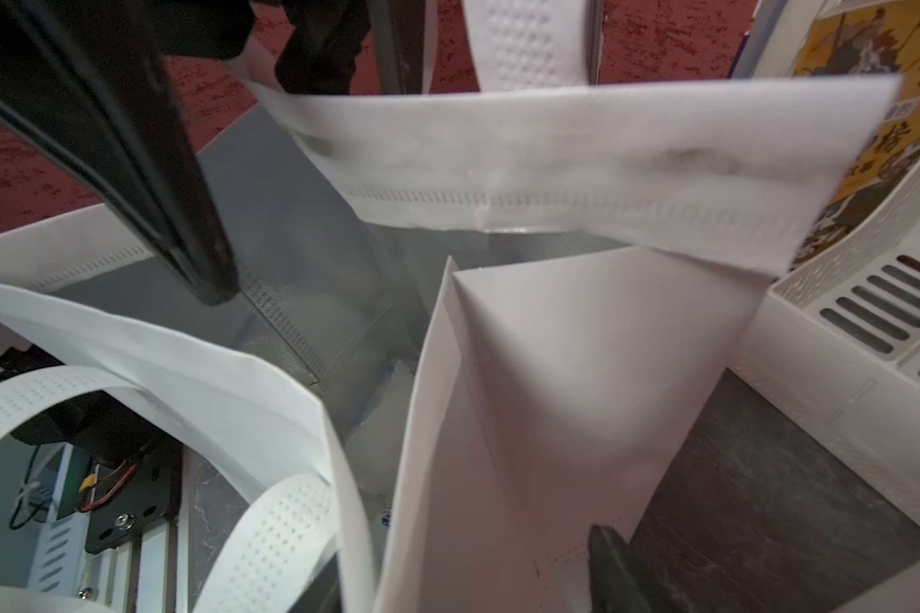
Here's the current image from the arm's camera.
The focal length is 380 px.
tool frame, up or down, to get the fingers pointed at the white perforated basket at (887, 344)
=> In the tool frame, pointing straight at the white perforated basket at (887, 344) requires the gripper to move down.
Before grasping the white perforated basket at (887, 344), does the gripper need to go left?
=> no
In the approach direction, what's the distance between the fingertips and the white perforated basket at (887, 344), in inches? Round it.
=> Only counting the approach direction, the white perforated basket at (887, 344) is forward of the fingertip plane by 9in.
